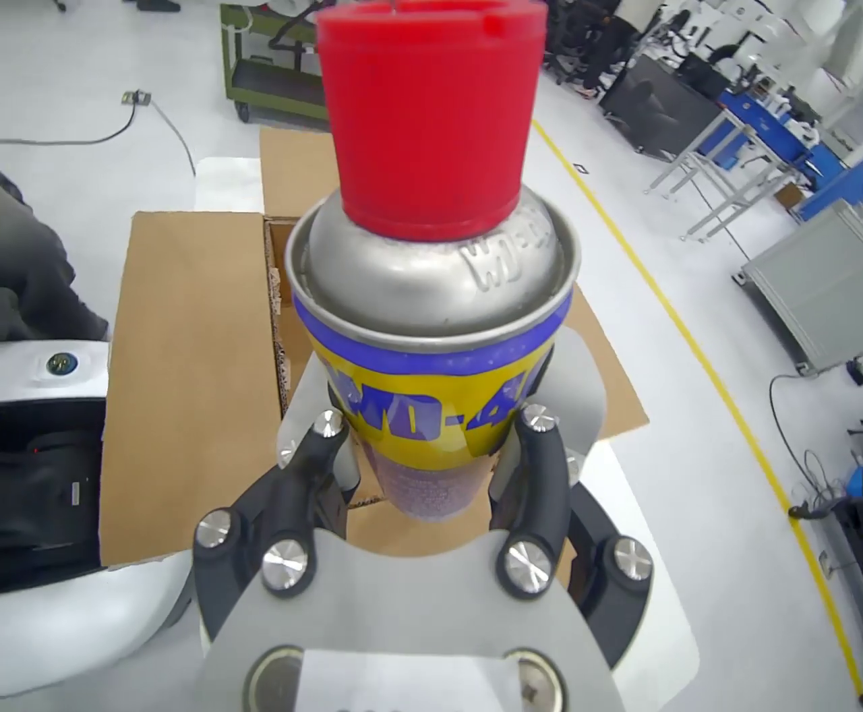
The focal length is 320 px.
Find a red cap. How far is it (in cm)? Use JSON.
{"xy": [429, 87], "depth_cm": 4.5}
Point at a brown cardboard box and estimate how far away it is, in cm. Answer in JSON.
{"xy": [207, 334], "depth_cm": 26.4}
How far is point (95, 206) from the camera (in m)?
1.053
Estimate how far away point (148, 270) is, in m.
0.272
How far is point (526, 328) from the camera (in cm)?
6.2
